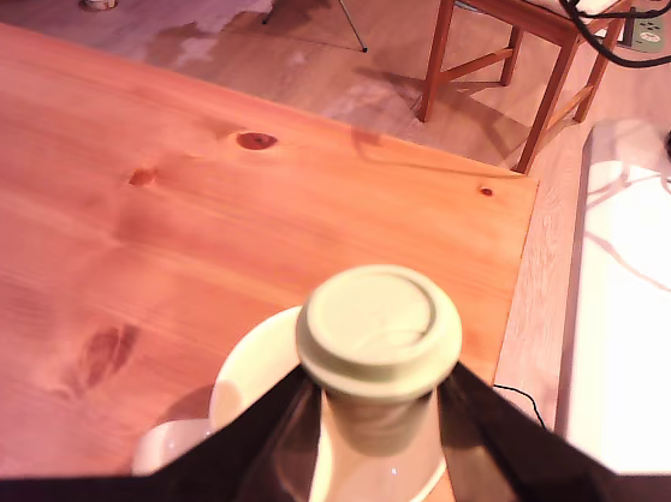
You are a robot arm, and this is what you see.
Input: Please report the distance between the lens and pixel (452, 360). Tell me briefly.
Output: Measured from the camera, pixel (452, 360) is 11.2 cm away.
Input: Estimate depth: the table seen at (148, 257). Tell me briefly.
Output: The z-distance from the camera to the table seen at (148, 257) is 32.3 cm.
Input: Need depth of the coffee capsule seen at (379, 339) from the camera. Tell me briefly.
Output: Looking through the camera, the coffee capsule seen at (379, 339) is about 11.1 cm away.
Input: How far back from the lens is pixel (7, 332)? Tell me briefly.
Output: The depth of pixel (7, 332) is 28.5 cm.
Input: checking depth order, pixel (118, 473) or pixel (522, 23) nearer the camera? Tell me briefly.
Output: Between pixel (118, 473) and pixel (522, 23), the one closer to the camera is pixel (118, 473).
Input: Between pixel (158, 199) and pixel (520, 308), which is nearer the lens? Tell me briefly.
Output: From the camera's viewpoint, the closer of pixel (520, 308) and pixel (158, 199) is pixel (158, 199).
